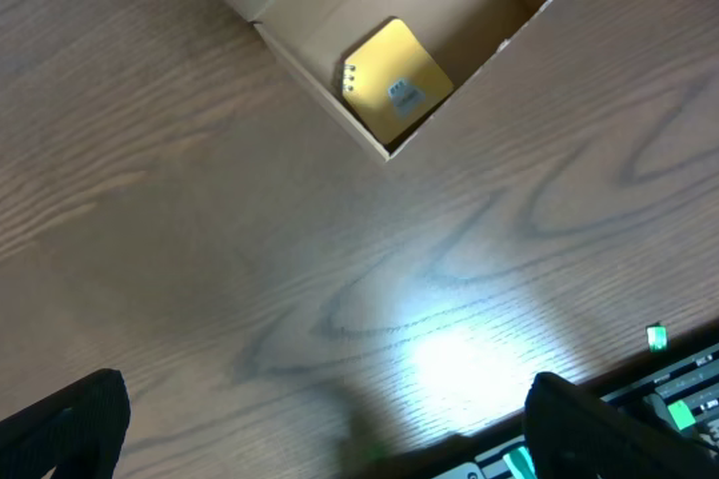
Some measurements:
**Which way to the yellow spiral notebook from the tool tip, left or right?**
right

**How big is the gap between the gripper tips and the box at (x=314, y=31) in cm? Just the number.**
36.9

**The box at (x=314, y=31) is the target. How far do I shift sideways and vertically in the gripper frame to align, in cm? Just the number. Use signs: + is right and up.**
(-0.7, 7.1)

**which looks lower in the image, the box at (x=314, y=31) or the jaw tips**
the jaw tips

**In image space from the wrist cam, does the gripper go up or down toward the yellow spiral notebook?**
up

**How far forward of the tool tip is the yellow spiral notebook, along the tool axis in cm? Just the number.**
33.0

